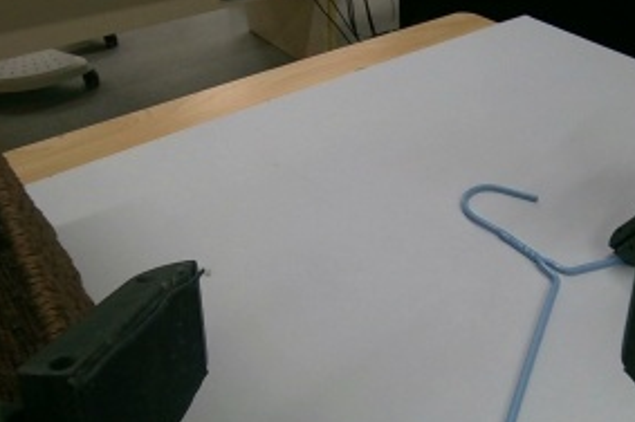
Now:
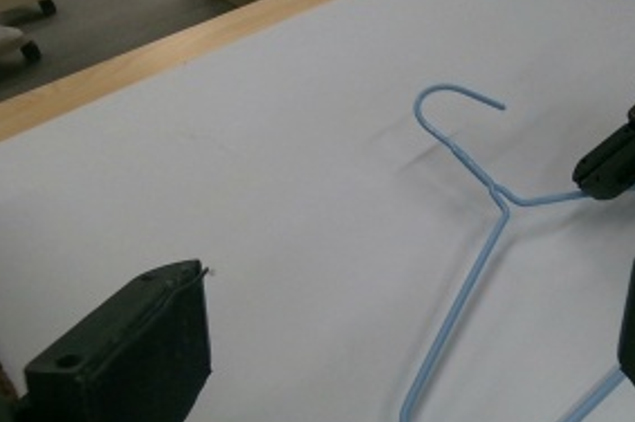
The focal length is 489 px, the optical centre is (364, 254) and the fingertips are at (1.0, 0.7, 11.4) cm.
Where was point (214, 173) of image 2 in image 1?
[298, 201]
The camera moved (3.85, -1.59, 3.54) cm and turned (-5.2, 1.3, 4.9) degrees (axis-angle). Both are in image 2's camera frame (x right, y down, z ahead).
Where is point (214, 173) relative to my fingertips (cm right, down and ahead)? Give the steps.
Match in image 1: (298, 201)
Lens distortion: small
Corrected for the turn = (298, 201) rotated by (5.2, -1.3, -4.9) degrees = (279, 162)
Shift in x = 279 - 214 = 65 px
Pixels from centre = 279 - 364 = -85 px
Depth = (focal length * move right - pixels from centre * move ahead) / shift = (489 * 3.85 - (-85) * 3.54) / 65 = (1882.65 - (-300.9)) / 65 = 2183.55 / 65 = 33.6 cm
Right of the camera = (x - centre x) * depth / focal length = (214 - 364) * 33.6 / 489 = -10.3 cm
Down from the camera = (y - centre y) * depth / focal length = (173 - 254) * 33.6 / 489 = -5.6 cm
Offset = (right, down, depth) - fingertips = (-10.3, -5.6, 33.6) - (1.0, 0.7, 11.4) = (-11.3, -6.3, 22.2) cm
Is that point where the fingertips would close? no
